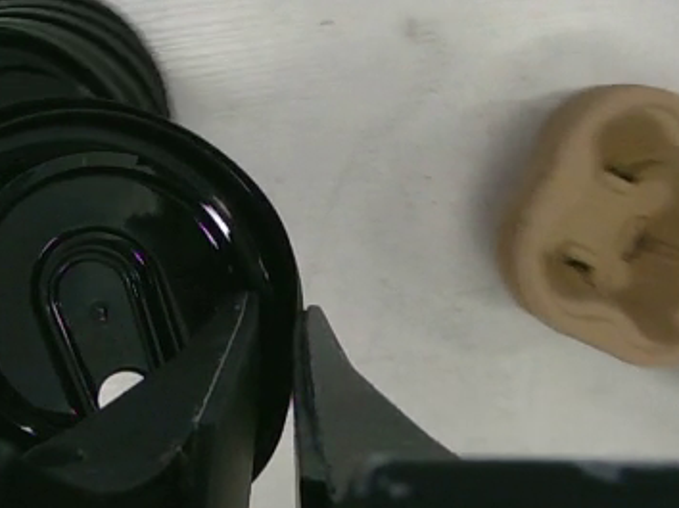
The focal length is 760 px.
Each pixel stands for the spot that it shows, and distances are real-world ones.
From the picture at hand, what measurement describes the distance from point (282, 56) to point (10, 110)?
0.195 meters

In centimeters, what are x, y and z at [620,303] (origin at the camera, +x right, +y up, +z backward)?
(12.6, -2.2, -34.6)

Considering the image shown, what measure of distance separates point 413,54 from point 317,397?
0.273 meters

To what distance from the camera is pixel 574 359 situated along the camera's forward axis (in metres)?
0.389

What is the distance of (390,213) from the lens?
1.157 feet

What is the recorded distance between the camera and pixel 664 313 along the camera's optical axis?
0.335m

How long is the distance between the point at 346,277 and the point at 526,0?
0.153 m

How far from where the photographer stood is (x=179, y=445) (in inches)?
3.05

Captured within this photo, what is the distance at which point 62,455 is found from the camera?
0.240 ft

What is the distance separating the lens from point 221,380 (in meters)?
0.101

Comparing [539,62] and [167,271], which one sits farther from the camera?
[539,62]

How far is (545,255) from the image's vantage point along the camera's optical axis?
313mm

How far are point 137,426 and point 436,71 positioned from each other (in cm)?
29.0

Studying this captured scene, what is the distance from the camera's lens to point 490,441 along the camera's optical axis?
385 mm

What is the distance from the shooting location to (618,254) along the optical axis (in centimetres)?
35.6

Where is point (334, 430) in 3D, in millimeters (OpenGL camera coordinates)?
(-1, -19, -84)

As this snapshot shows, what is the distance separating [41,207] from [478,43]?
0.249 m

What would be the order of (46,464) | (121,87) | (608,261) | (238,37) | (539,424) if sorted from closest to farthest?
(46,464), (121,87), (238,37), (608,261), (539,424)

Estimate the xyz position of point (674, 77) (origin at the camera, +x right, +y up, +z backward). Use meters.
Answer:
(0.164, 0.087, -0.375)

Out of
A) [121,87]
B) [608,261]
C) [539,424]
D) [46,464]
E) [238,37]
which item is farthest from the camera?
[539,424]

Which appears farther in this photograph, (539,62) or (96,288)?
(539,62)

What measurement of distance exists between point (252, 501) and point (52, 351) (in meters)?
0.225

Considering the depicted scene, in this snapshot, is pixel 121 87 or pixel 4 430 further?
pixel 121 87
